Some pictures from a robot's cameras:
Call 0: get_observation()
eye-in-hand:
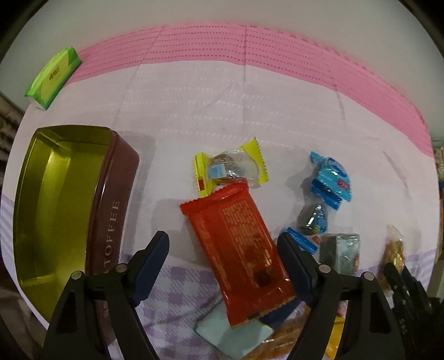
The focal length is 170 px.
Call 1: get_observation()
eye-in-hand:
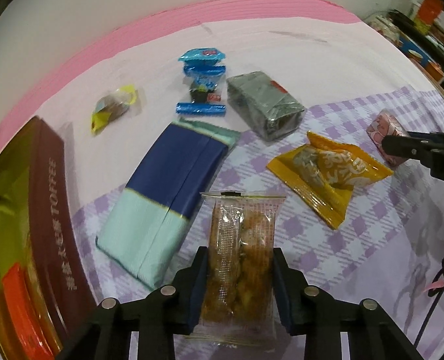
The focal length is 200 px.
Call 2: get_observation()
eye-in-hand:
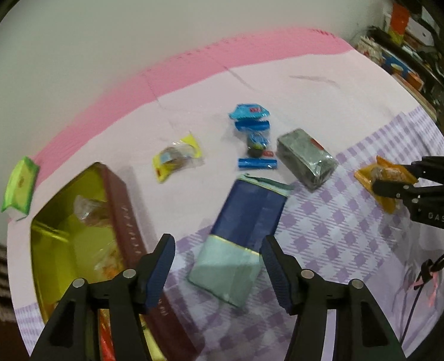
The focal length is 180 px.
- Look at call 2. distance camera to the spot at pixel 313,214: 6.8 in
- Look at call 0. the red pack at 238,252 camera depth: 5.0 in
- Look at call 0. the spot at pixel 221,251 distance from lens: 5.0 in
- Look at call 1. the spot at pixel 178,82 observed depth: 8.0 in
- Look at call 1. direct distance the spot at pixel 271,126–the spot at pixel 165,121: 3.8 in
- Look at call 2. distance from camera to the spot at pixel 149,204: 8.1 in
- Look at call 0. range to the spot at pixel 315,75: 7.5 in
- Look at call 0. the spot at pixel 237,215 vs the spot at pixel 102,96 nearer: the spot at pixel 237,215
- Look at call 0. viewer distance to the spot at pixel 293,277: 3.2 in
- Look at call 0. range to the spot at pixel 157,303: 5.0 in
